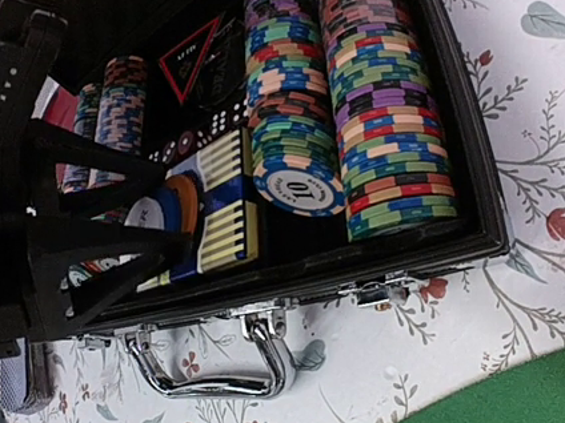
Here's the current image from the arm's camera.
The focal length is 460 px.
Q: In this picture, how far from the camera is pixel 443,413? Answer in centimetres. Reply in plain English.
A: Pixel 443,413 appears at a camera distance of 14.5cm.
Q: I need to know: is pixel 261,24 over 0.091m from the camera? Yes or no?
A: Yes
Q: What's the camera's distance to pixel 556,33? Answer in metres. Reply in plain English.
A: In camera coordinates, pixel 556,33 has a depth of 0.152m.
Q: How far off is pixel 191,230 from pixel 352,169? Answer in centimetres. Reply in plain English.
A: The actual distance between pixel 352,169 and pixel 191,230 is close to 9.7cm.
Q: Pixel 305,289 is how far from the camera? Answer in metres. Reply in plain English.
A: The z-distance from the camera to pixel 305,289 is 0.161m.
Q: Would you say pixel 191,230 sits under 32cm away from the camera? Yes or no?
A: Yes
